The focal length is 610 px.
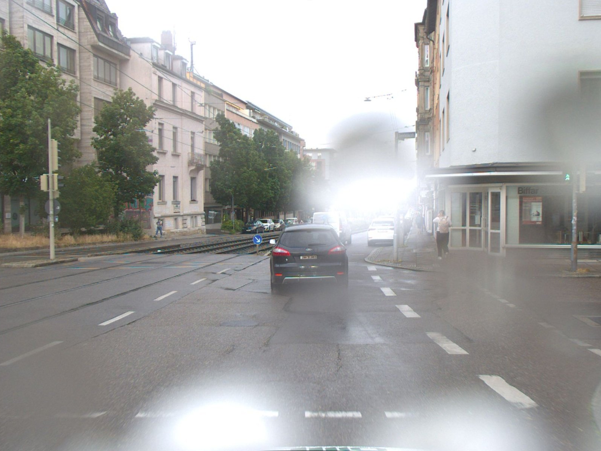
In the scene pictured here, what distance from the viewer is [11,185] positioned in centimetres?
3253

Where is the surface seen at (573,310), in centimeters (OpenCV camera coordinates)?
(475, 141, 1052)

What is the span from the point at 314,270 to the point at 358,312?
2296 mm

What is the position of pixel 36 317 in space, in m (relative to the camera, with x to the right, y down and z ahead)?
(-4.46, 1.49, 10.31)

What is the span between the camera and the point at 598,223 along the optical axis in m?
25.0

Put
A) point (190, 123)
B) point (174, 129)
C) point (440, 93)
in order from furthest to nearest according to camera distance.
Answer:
point (190, 123), point (174, 129), point (440, 93)

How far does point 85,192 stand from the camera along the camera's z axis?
1472 inches

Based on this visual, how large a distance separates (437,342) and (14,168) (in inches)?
1236

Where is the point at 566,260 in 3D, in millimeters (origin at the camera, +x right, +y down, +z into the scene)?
(8458, 1059, 19189)

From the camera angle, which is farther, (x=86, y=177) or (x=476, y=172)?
(x=86, y=177)

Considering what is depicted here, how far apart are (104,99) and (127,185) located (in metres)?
8.89

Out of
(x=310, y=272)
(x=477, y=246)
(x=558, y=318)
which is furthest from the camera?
(x=477, y=246)

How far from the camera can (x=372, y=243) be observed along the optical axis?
3288 centimetres

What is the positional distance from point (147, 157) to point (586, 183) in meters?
33.1

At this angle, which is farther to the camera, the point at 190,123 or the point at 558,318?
the point at 190,123

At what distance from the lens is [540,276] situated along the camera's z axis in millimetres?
16762

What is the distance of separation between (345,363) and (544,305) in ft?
19.8

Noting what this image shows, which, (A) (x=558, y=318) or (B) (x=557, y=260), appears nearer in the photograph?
(A) (x=558, y=318)

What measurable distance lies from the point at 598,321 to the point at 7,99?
33.3m

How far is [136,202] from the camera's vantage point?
51465mm

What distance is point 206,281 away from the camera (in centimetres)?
1613

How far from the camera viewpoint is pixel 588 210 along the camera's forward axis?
26.9 meters

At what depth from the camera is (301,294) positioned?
43.3ft
